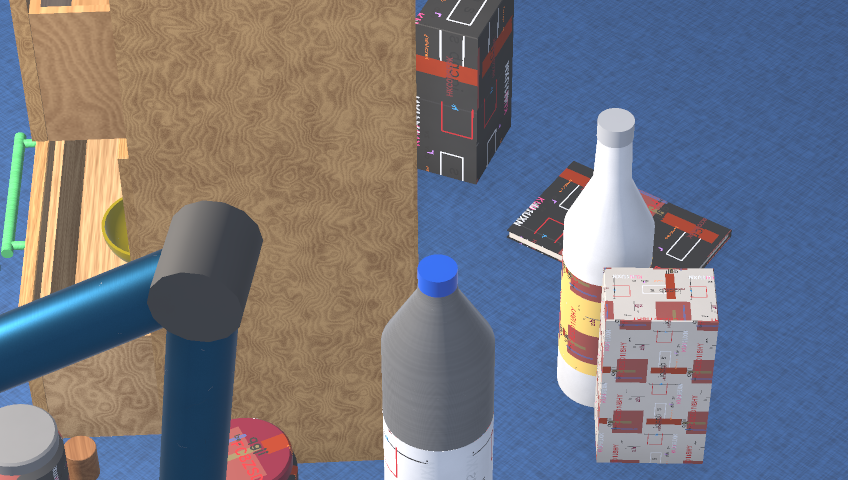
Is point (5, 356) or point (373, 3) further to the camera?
point (373, 3)

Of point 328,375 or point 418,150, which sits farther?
point 418,150

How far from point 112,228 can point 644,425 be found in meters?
0.543

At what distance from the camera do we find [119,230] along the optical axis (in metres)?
2.177

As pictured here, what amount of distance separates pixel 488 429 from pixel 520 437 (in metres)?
0.202

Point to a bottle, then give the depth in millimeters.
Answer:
(438, 382), 1759 millimeters

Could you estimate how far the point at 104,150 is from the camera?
7.479 ft

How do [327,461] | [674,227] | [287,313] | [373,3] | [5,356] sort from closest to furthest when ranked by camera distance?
[5,356] → [373,3] → [287,313] → [327,461] → [674,227]

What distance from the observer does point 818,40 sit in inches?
95.55

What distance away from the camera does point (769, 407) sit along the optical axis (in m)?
2.053

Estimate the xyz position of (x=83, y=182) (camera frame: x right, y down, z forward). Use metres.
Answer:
(-0.328, -0.055, 2.246)

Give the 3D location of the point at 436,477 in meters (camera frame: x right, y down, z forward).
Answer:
(0.010, 0.187, 1.834)

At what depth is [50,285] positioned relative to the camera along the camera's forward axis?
1973 millimetres

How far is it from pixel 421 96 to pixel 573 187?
173 mm

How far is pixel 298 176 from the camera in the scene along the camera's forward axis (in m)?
1.782

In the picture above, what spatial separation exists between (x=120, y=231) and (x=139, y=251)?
0.322 m

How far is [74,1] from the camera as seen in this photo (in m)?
1.900

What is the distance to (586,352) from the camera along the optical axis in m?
2.011
